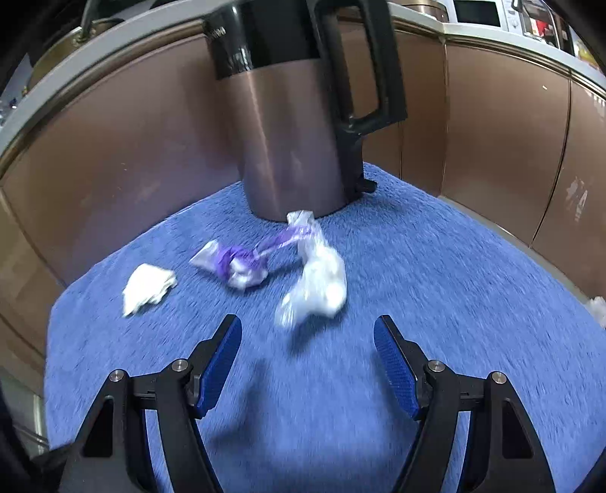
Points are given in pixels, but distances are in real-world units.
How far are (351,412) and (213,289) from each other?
15.4 cm

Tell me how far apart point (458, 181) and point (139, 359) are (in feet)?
3.313

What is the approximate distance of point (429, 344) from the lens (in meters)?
0.132

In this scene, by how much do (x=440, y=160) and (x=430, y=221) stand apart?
0.710 meters

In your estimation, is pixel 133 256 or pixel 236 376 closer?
pixel 236 376

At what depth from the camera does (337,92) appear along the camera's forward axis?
0.568 ft

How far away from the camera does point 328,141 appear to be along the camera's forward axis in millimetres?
200

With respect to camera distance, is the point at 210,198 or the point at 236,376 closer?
the point at 236,376

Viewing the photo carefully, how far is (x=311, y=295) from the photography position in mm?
142

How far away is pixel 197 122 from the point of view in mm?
284

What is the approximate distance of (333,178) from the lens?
22.7cm

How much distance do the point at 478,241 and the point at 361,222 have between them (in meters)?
0.123

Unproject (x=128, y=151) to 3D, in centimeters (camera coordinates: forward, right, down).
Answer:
(24.2, -26.3, -15.7)

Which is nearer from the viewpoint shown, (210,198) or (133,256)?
(133,256)

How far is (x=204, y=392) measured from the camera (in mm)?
63

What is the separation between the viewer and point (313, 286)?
0.146 meters

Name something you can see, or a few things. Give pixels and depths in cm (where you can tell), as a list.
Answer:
- brown kettle [295,125]: 18.5 cm
- clear-and-purple twisted wrapper [323,278]
- white crumpled tissue [148,288]: 20.1 cm

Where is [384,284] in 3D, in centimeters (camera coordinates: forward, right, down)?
(17.2, 5.9, 2.0)
